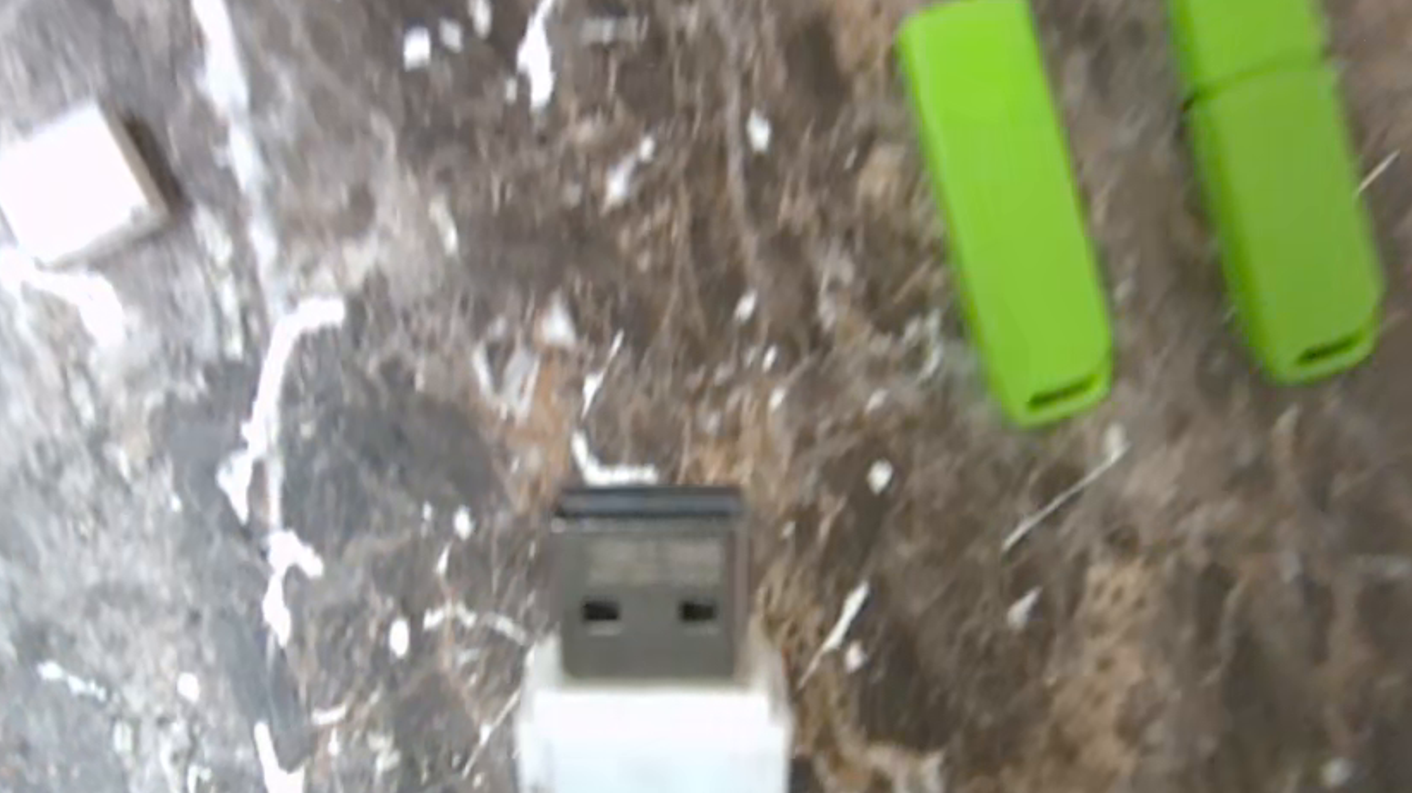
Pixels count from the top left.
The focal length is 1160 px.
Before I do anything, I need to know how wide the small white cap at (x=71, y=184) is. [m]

0.020 m

